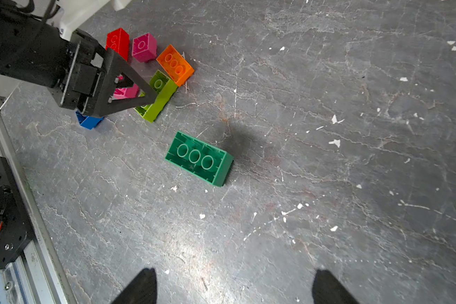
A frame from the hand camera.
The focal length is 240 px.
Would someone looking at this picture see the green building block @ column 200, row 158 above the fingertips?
Yes.
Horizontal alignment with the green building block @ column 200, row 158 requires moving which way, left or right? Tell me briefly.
I'm going with left.
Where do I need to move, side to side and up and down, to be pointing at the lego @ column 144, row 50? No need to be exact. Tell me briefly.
Shift 15 centimetres left and 5 centimetres up.
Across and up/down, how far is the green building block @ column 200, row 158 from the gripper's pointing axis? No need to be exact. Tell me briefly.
Move 4 centimetres left and 3 centimetres down.
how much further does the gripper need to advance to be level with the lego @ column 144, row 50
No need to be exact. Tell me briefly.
Looks like 32 centimetres.
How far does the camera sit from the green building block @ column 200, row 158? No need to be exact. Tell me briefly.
Around 25 centimetres.
